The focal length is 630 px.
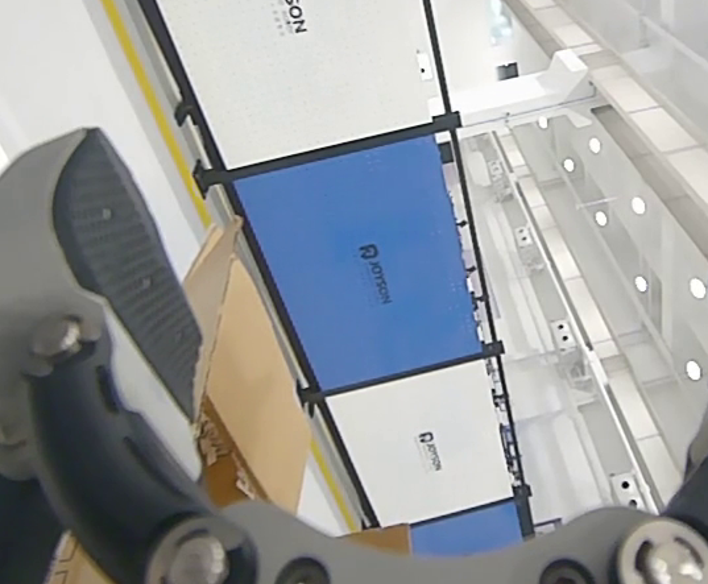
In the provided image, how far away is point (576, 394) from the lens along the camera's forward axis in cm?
602.0

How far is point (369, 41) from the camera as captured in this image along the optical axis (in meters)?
2.61

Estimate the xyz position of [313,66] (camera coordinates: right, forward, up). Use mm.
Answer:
(-187, 2685, 980)

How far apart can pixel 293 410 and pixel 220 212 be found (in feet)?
8.39

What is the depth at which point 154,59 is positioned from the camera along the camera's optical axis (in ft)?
8.90

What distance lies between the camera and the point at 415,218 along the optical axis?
3204 mm

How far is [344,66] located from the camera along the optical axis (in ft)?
8.81

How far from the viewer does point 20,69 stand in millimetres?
1847

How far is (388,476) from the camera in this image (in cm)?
452.2

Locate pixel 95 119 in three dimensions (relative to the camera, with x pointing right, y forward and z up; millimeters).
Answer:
(-909, 2232, 600)

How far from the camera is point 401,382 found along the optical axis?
399.0 cm

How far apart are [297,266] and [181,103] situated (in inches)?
40.50

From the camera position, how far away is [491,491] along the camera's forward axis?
467.7cm

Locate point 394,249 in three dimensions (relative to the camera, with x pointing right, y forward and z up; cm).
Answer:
(21.7, 333.9, 21.8)
